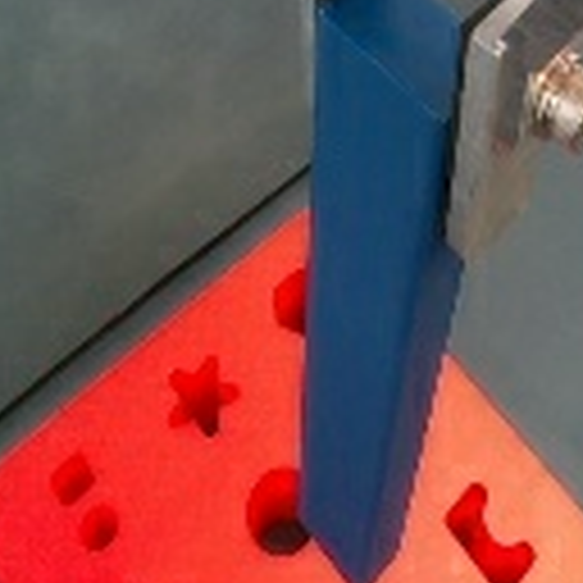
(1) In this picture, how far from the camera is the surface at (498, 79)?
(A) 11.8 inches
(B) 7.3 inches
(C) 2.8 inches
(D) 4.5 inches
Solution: D
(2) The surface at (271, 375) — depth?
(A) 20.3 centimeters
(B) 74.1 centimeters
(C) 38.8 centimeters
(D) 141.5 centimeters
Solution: C
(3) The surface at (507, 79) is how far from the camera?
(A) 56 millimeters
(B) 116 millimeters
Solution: B
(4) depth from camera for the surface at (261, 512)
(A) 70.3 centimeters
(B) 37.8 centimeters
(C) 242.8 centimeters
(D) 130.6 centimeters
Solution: B
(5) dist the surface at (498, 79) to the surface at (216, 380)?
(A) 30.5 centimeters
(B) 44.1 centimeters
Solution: A
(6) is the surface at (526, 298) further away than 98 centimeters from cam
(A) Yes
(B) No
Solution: B
